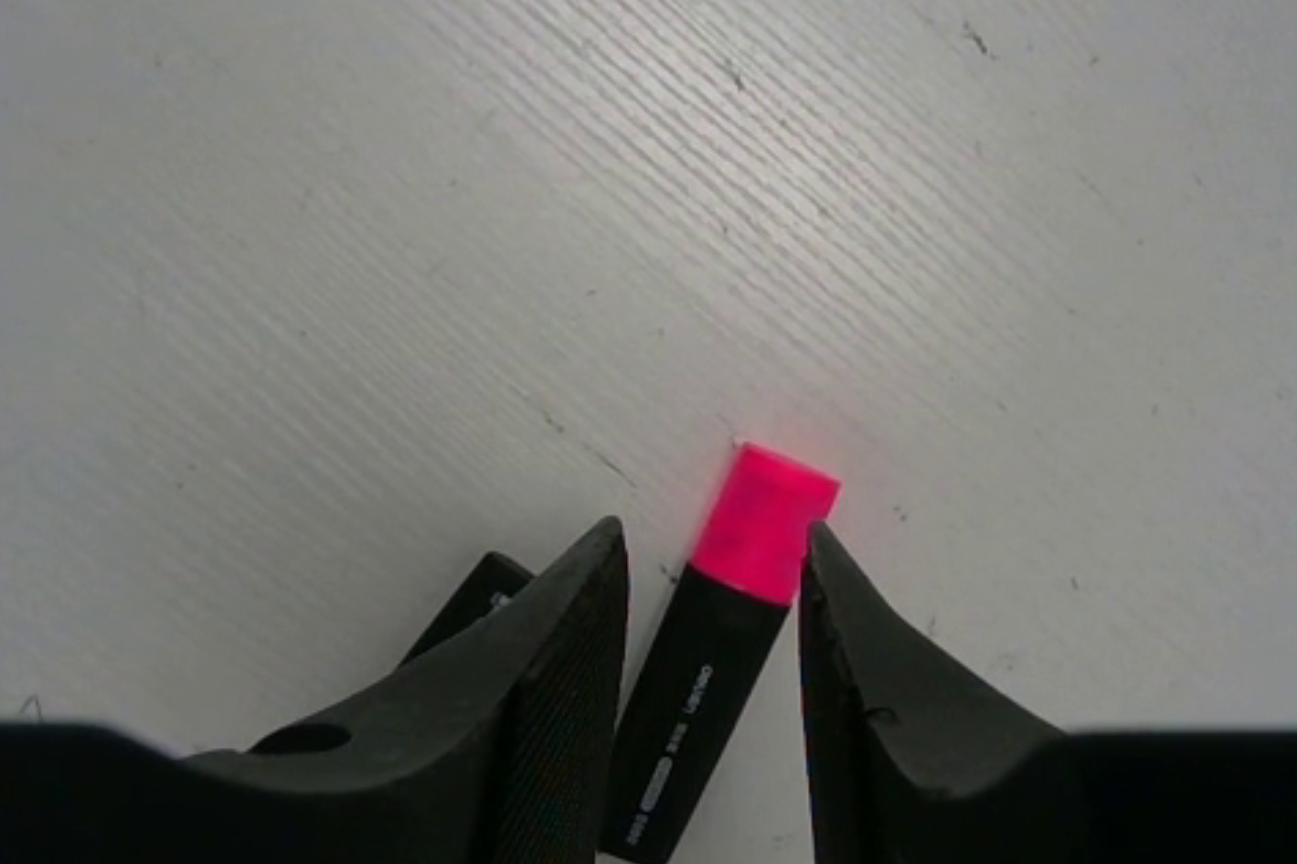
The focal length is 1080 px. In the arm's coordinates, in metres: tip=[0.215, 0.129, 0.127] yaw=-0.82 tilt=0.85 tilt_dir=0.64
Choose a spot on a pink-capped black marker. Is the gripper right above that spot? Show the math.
Pink-capped black marker: pixel (725, 643)
Going straight down, the gripper lands at: (675, 474)
Error right in the picture ≈ 0.011 m
Error up in the picture ≈ -0.039 m
Picture right, in the arm's axes = (cos(yaw), sin(yaw)) = (cos(-0.82), sin(-0.82)) = (0.682, -0.731)
Picture up, in the arm's axes = (-sin(yaw), cos(yaw)) = (0.731, 0.682)
Move = error right × picture right + error up × picture up = 0.011 × (0.682, -0.731) + (-0.039) × (0.731, 0.682) = (-0.021, -0.035) m
Target = tip + move = (0.215, 0.129) + (-0.021, -0.035) = (0.194, 0.094) m
Distance to move = √((-0.021)² + (-0.035)²) = 0.041 m
Lined up (within 0.02 m)? 0.041 ≥ 0.02, so no
